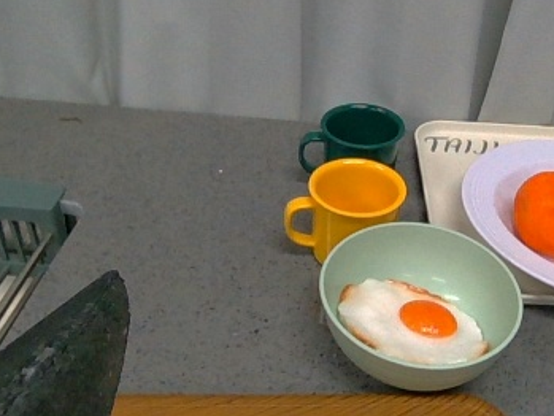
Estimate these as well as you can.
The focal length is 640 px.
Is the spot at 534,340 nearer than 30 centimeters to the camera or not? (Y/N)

N

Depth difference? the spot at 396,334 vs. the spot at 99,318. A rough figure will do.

33 centimeters

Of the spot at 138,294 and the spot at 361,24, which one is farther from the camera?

the spot at 361,24

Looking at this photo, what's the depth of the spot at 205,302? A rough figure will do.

49 centimeters

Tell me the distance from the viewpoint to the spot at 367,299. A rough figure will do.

45 centimeters

